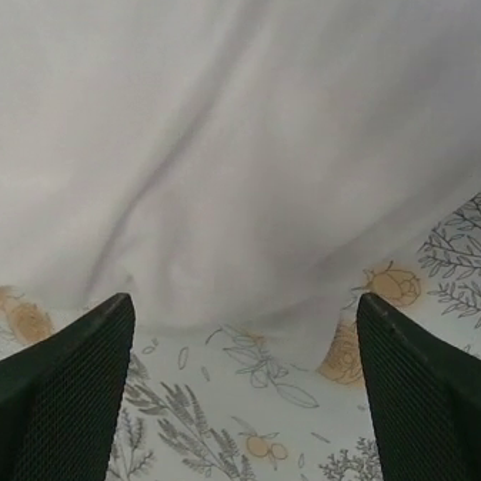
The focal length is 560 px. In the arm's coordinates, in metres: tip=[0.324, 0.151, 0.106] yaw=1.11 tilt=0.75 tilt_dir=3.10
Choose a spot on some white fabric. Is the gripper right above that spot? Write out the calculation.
White fabric: at (189, 97)
Spot straight below the gripper: (325, 237)
Offset right in the picture ~ -0.061 m
Offset up in the picture ~ 0.057 m
Picture right, in the arm's axes = (cos(yaw), sin(yaw)) = (cos(1.11), sin(1.11)) = (0.445, 0.896)
Picture up, in the arm's axes = (-sin(yaw), cos(yaw)) = (-0.896, 0.445)
Move = offset right * picture right + offset up * picture up = -0.061 * (0.445, 0.896) + 0.057 * (-0.896, 0.445) = (-0.078, -0.029) m
Target = tip + move = (0.324, 0.151) + (-0.078, -0.029) = (0.246, 0.122) m
Length of the move = sqrt((-0.078)**2 + (-0.029)**2) = 0.083 m
Lined up (within 0.02 m)? 0.083 >= 0.02, so no
